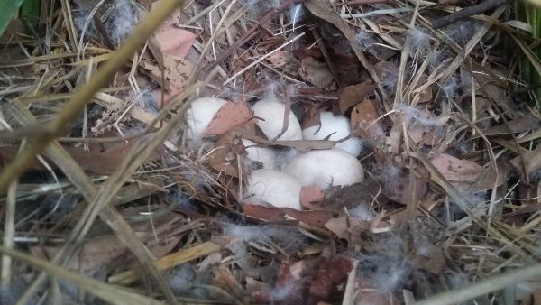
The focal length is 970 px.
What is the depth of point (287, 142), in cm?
72.4
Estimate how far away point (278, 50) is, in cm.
77.8
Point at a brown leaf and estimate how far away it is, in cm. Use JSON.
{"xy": [289, 212], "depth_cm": 65.3}
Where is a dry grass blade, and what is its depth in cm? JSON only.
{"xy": [168, 262], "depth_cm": 59.6}
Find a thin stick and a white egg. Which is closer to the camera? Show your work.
Thin stick: at (261, 60), depth ≈ 76.6 cm
White egg: at (325, 168), depth ≈ 69.2 cm
Compare the depths: 69.2 < 76.6
Closer to the camera: white egg
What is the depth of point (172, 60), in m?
0.75
